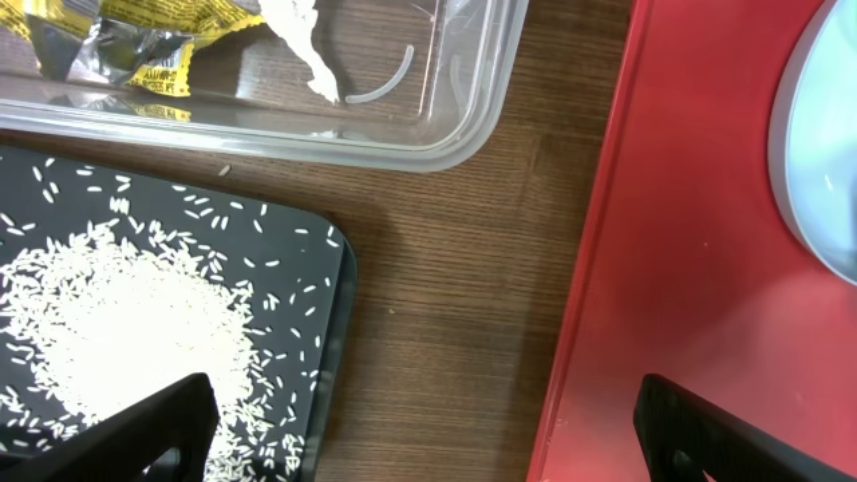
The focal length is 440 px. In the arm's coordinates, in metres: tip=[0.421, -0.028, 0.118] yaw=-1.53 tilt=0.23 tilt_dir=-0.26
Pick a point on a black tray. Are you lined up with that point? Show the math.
Black tray: pixel (314, 255)
Where the gripper would land: (409, 250)
Error right in the picture ≈ -0.047 m
Error up in the picture ≈ -0.001 m
Picture right, in the arm's axes = (cos(yaw), sin(yaw)) = (cos(-1.53), sin(-1.53)) = (0.041, -0.999)
Picture up, in the arm's axes = (-sin(yaw), cos(yaw)) = (0.999, 0.041)
Move = error right * picture right + error up * picture up = -0.047 * (0.041, -0.999) + (-0.001) * (0.999, 0.041) = (-0.003, 0.047) m
New position = tip + move = (0.421, -0.028) + (-0.003, 0.047) = (0.418, 0.019) m
Length of the move = sqrt((-0.003)^2 + 0.047^2) = 0.047 m
Lined up (within 0.02 m)? 0.047 >= 0.02, so no
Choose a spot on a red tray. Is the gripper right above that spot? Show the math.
Red tray: pixel (710, 307)
Where the gripper would land: (409, 250)
Error right in the picture ≈ 0.168 m
Error up in the picture ≈ -0.034 m
Picture right, in the arm's axes = (cos(yaw), sin(yaw)) = (cos(-1.53), sin(-1.53)) = (0.041, -0.999)
Picture up, in the arm's axes = (-sin(yaw), cos(yaw)) = (0.999, 0.041)
Move = error right * picture right + error up * picture up = 0.168 * (0.041, -0.999) + (-0.034) * (0.999, 0.041) = (-0.027, -0.169) m
New position = tip + move = (0.421, -0.028) + (-0.027, -0.169) = (0.394, -0.197) m
Length of the move = sqrt((-0.027)^2 + (-0.169)^2) = 0.171 m
Lined up (within 0.02 m)? 0.171 >= 0.02, so no
